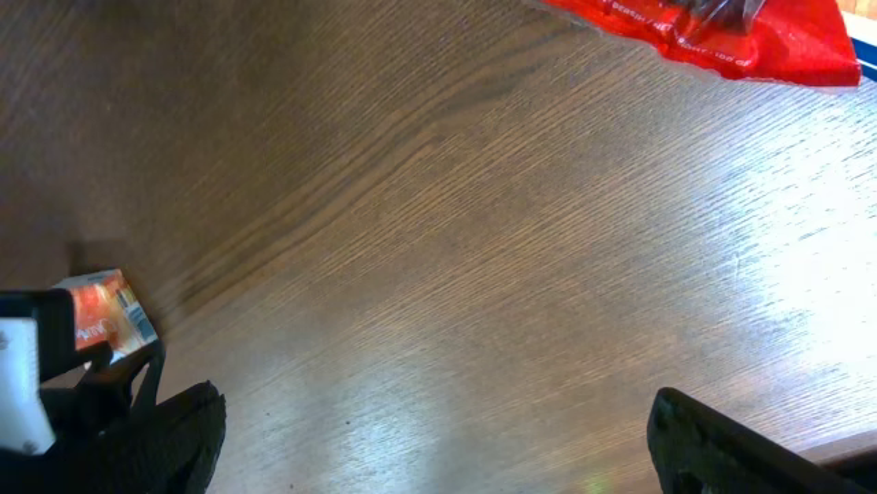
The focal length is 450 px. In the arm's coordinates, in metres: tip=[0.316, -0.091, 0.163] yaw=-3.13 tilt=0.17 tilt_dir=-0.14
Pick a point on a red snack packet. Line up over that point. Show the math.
Red snack packet: at (781, 41)
Spot straight below the gripper: (488, 190)
Offset right in the picture ≈ 0.093 m
Offset up in the picture ≈ 0.074 m
Picture right, in the arm's axes = (cos(yaw), sin(yaw)) = (cos(-3.13), sin(-3.13)) = (-1.000, -0.012)
Picture up, in the arm's axes = (-sin(yaw), cos(yaw)) = (0.012, -1.000)
Move = offset right × picture right + offset up × picture up = 0.093 × (-1.000, -0.012) + 0.074 × (0.012, -1.000) = (-0.092, -0.075) m
New position = tip + move = (0.316, -0.091) + (-0.092, -0.075) = (0.224, -0.166) m
Distance to move = √((-0.092)² + (-0.075)²) = 0.119 m
Lined up to begin with (within 0.02 m)? 0.119 ≥ 0.02, so no
